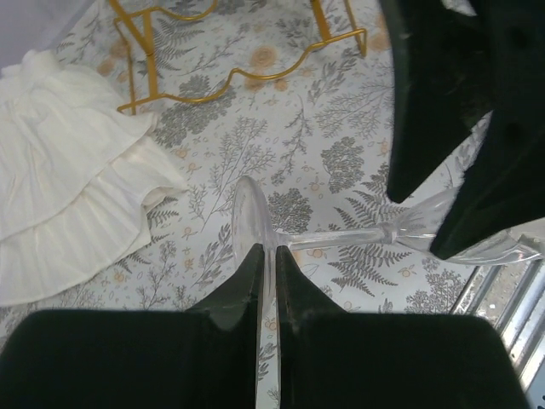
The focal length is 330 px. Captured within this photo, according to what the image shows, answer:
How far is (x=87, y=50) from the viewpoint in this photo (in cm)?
53.5

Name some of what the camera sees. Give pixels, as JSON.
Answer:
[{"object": "wine glass", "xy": [341, 237]}]

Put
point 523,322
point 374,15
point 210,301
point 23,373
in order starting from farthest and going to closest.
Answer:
point 374,15 > point 523,322 > point 210,301 > point 23,373

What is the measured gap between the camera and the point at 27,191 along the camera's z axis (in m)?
0.433

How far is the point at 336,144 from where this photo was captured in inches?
16.42

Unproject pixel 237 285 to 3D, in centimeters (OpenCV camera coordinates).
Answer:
(-1.1, 2.2, 9.5)

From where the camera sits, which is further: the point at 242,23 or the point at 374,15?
the point at 242,23

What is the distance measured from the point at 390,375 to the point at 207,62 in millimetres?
522

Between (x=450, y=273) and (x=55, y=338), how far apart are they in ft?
1.286

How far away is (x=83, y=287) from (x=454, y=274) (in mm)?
452

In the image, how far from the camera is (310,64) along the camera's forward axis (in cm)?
45.3

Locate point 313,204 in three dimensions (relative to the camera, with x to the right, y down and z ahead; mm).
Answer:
(48, -6, 403)

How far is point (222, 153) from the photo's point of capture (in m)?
0.443

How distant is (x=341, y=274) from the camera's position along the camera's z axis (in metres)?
0.377

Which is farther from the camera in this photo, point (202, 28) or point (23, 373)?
point (202, 28)

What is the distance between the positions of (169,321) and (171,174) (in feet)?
1.389

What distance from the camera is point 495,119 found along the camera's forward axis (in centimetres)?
10.6

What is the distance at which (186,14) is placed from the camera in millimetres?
516
